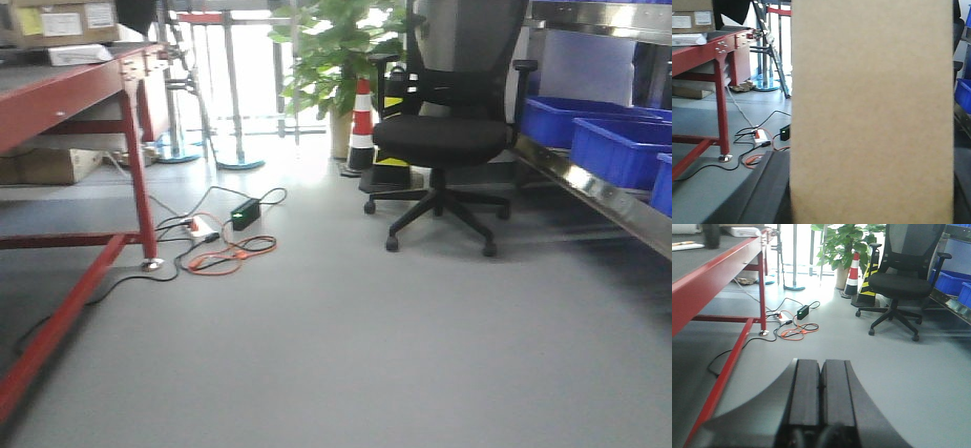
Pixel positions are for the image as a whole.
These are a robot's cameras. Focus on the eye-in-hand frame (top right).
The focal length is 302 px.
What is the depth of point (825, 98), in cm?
8.2
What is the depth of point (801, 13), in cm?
8.3
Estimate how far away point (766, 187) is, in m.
0.082
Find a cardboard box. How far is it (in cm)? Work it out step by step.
Position in the image: (872, 84)
Edge pixels: (792, 96), (952, 96)
Apparent span = 952 - 792 = 160 px
True span ≈ 4.4 cm
Depth = focal length · true span / apparent span = 302 · 4.4 / 160 = 8.3 cm
